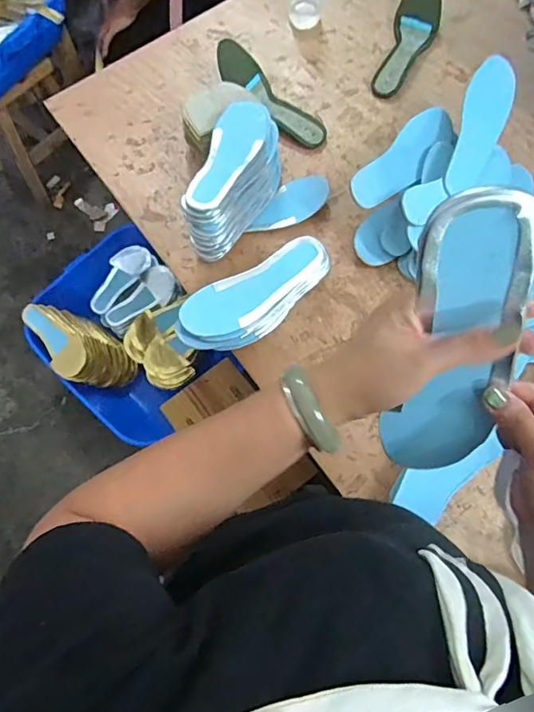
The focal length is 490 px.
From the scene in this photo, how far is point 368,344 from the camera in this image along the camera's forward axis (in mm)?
317

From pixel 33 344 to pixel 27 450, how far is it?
0.329 metres

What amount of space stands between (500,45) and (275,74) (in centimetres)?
45.7

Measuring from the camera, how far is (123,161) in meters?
0.967

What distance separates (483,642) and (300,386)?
0.177 meters

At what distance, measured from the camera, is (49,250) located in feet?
5.637

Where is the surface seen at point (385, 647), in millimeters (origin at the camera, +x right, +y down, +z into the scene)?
(50, 122, 199)

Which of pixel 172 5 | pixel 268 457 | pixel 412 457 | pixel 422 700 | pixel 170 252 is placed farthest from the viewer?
pixel 172 5

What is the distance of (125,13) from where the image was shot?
1.310 m

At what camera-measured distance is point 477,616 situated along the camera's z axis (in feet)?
0.781

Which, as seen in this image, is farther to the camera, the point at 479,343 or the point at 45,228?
the point at 45,228

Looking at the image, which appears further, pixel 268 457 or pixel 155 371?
pixel 155 371

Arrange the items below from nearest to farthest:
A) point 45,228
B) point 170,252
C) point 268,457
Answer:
1. point 268,457
2. point 170,252
3. point 45,228

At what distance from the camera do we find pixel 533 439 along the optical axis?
0.345m

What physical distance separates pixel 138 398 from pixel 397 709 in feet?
4.556

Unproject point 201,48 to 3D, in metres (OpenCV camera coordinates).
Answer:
(-0.134, -0.627, 1.055)

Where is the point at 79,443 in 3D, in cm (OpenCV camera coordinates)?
(-57.6, 27.0, 149.8)

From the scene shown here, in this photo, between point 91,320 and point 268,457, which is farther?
point 91,320

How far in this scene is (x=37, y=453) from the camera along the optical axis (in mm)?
1463

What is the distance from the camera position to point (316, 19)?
3.463 ft

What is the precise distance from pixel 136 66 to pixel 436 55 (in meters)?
0.610

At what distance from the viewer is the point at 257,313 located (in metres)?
0.775

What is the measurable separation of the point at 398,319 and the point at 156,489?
19.7 cm
